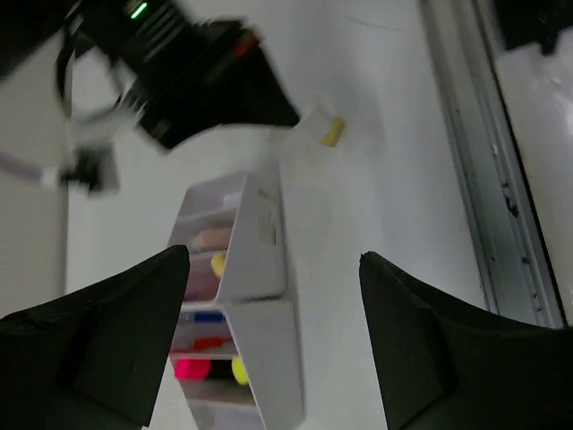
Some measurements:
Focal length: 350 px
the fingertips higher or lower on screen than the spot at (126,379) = Higher.
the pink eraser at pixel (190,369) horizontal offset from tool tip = Left 9 centimeters.
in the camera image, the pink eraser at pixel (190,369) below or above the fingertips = Below.
